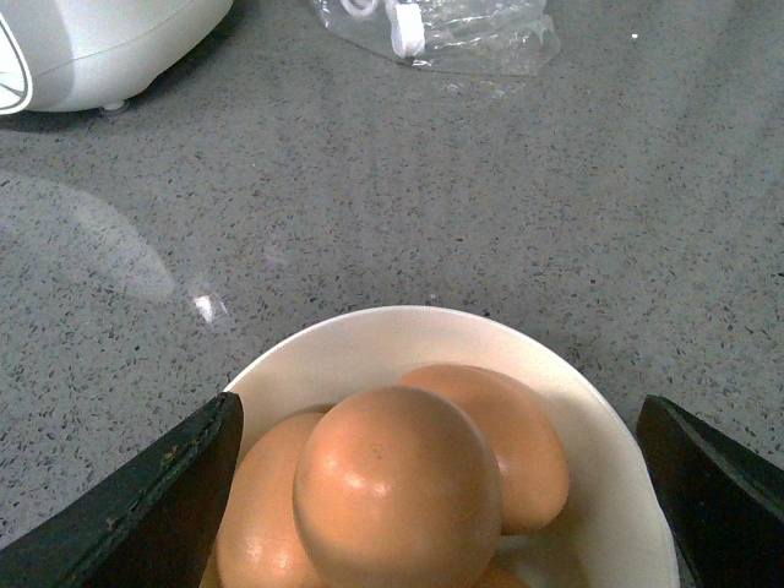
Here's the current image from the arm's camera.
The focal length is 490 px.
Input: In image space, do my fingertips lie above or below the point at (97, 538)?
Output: The fingertips appear above the point at (97, 538) in the frame.
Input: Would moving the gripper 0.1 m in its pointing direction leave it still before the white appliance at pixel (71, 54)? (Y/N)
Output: Y.
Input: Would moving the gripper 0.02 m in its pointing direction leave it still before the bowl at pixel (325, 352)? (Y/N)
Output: Y.
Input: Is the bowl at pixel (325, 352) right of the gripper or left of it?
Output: To reach the bowl at pixel (325, 352), the hand has to go left.
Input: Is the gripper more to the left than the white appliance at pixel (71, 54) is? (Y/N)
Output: N.
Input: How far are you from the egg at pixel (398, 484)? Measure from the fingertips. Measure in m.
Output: Measured at the fingertips, my distance to the egg at pixel (398, 484) is 0.025 m.
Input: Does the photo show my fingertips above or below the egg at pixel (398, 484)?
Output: The fingertips appear above the egg at pixel (398, 484) in the photo.
